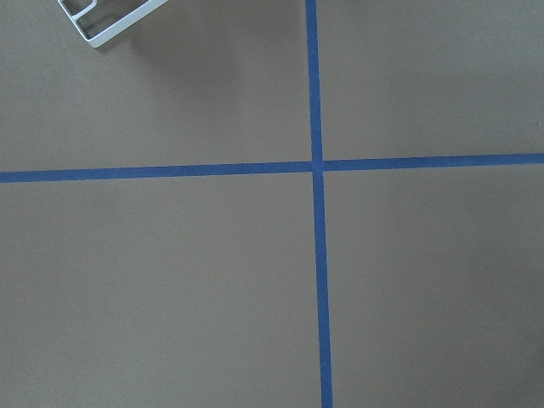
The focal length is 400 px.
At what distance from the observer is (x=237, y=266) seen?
1.188 ft

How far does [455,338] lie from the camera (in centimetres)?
35.8

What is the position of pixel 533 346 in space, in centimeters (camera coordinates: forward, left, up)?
(35.6, -23.7, -12.7)

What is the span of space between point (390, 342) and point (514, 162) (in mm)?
200

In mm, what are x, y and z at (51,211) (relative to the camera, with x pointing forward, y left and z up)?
(366, 205, -4)

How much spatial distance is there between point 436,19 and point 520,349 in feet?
1.025

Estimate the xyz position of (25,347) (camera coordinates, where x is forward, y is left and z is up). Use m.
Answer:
(0.362, 0.228, -0.130)

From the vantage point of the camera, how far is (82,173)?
367 mm

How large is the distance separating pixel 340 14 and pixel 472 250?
0.249 meters

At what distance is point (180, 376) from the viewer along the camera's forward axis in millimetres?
360

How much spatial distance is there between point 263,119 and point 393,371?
0.259 meters

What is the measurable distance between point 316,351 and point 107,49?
34.0cm

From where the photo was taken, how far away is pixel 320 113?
0.365 m

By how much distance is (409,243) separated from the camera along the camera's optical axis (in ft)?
1.184

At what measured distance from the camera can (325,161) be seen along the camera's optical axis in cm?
36.4

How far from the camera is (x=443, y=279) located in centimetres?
35.9

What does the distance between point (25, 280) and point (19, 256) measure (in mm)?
23

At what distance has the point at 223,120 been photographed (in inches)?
14.42
